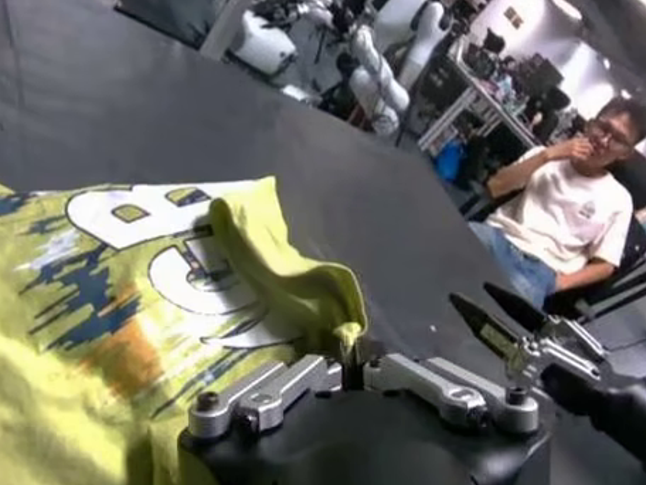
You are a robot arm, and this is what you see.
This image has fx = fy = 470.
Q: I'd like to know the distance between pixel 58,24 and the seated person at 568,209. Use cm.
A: 147.3 cm
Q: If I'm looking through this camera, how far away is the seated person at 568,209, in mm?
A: 1466 mm
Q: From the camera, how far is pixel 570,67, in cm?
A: 519.5 cm
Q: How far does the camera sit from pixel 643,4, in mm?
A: 4903 mm
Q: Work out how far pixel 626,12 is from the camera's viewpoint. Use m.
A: 5.025 m
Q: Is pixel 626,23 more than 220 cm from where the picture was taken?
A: yes
